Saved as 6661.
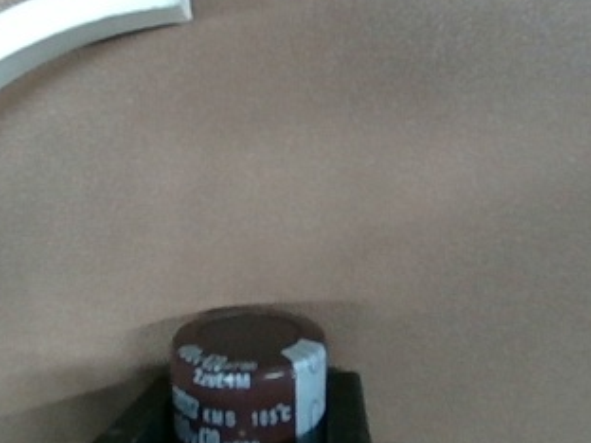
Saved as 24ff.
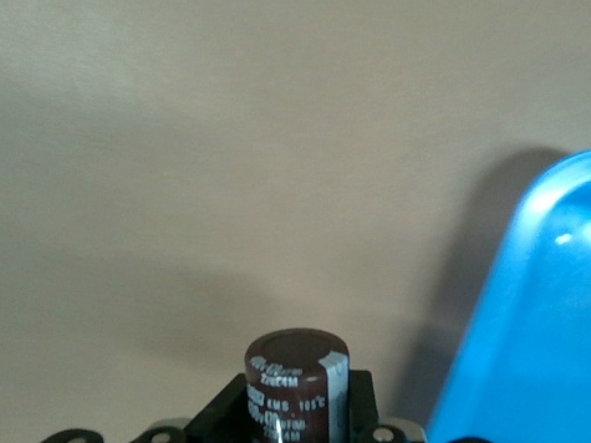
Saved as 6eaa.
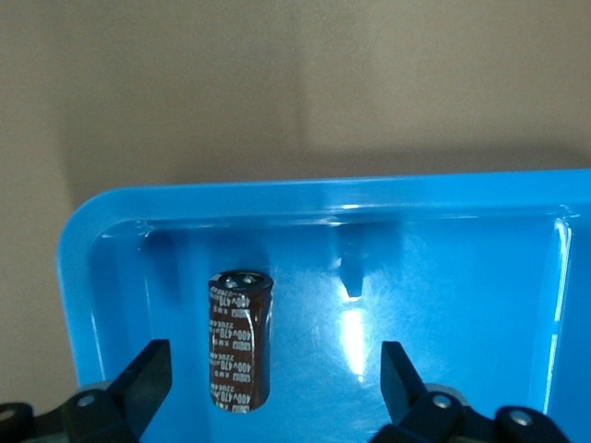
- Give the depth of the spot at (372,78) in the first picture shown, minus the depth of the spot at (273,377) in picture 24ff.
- 2.7 centimetres
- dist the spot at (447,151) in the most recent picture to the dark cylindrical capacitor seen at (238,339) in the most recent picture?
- 13.0 centimetres
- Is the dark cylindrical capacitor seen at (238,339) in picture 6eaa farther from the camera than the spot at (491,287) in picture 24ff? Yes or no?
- No
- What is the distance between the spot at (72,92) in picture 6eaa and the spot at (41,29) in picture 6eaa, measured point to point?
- 2.8 centimetres
